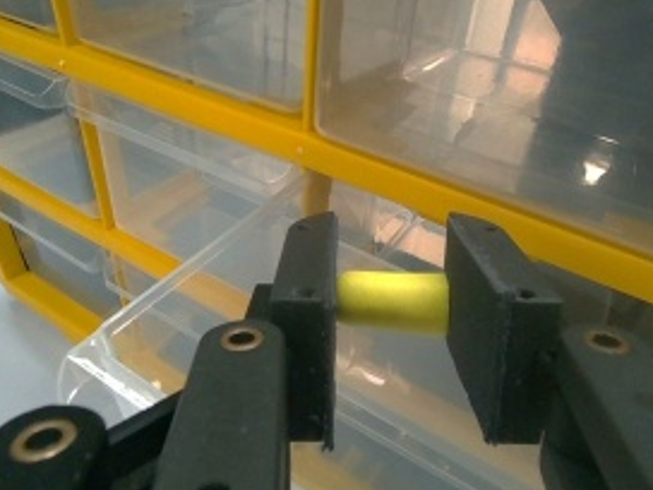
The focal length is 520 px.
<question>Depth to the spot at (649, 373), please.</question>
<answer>0.06 meters</answer>
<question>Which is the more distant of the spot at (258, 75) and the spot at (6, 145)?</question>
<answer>the spot at (6, 145)</answer>
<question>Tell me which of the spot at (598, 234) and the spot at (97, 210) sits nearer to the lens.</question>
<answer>the spot at (598, 234)</answer>
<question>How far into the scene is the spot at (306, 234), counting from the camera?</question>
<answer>0.10 meters</answer>
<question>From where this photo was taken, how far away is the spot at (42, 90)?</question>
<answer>0.23 meters</answer>
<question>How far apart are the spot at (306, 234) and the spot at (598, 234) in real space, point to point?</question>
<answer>0.08 meters</answer>
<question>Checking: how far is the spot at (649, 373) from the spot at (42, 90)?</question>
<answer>0.24 meters</answer>
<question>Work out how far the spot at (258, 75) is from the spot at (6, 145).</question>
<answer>0.20 meters</answer>
